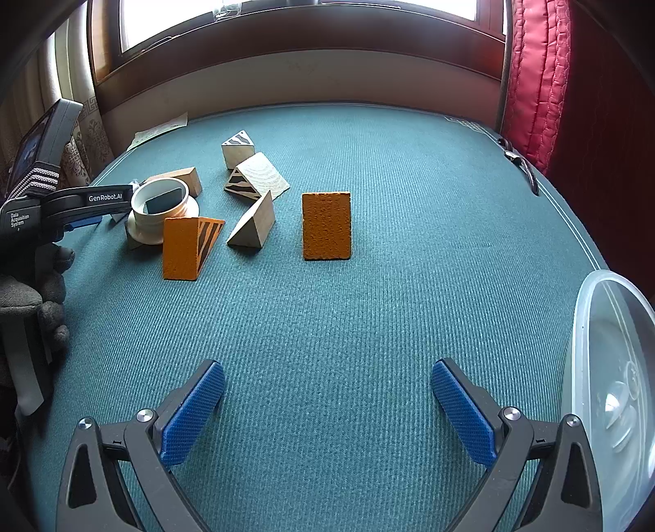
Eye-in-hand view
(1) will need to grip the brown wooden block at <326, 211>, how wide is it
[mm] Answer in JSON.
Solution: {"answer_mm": 29}
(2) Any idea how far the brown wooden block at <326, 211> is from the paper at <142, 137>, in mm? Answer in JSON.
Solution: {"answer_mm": 548}
